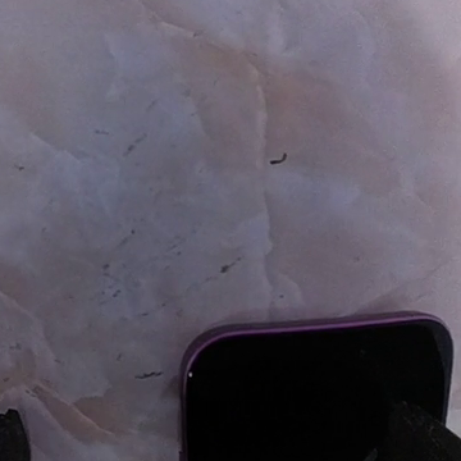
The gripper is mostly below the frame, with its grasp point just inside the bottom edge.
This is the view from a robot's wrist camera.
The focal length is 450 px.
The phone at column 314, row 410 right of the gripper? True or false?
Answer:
true
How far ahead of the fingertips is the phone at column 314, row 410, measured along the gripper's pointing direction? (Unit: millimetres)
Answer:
5 millimetres
